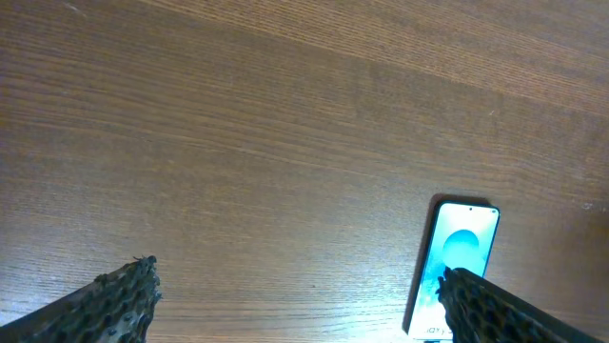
Let me know how far beyond the point at (28,177) the point at (388,296) sits along the viewing direction. Round it.
9 cm.
If I'm looking through this camera, how far away is the point at (190,237)? Round it.
27 cm.
The point at (452,316) and the point at (145,62): which one is nearer to the camera?
The point at (452,316).
